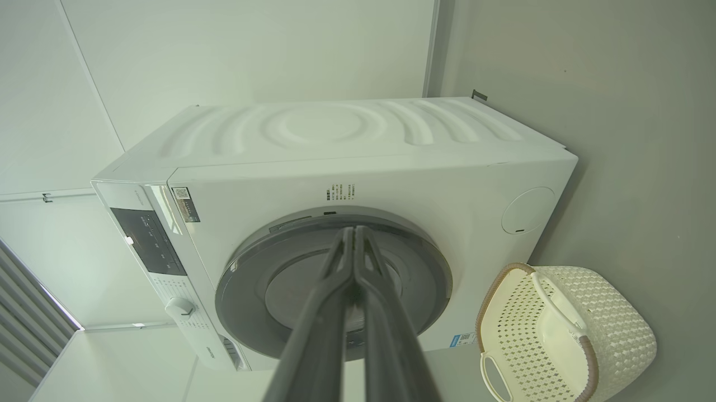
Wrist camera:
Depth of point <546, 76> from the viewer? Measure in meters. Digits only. 0.437
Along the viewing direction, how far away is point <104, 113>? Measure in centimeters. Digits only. 81.2
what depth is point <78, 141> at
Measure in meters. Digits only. 0.836
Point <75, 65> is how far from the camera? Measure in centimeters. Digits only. 73.4
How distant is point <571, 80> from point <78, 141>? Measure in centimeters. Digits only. 126.8
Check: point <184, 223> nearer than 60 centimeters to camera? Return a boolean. true
